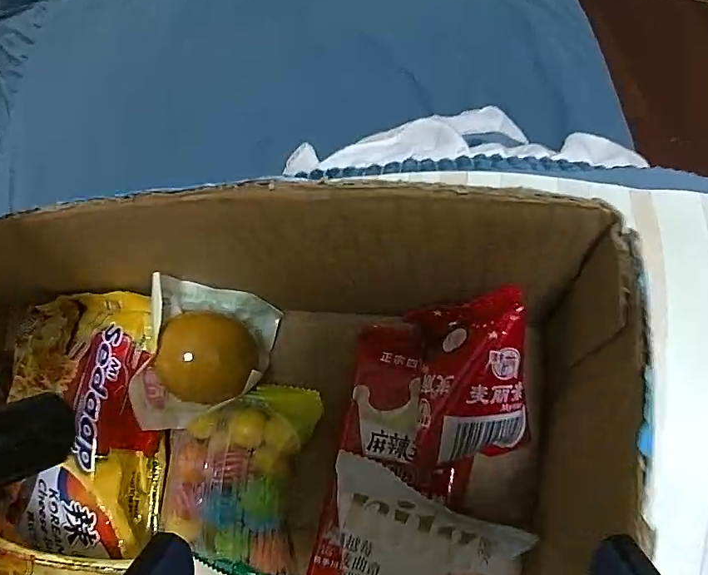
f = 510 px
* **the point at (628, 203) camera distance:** 8 inches
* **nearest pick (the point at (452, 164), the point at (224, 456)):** The point at (224, 456)
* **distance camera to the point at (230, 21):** 31 inches
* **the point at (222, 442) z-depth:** 8 inches
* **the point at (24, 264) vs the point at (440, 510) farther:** The point at (24, 264)
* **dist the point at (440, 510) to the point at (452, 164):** 7 inches
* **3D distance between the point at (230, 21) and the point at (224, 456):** 32 inches
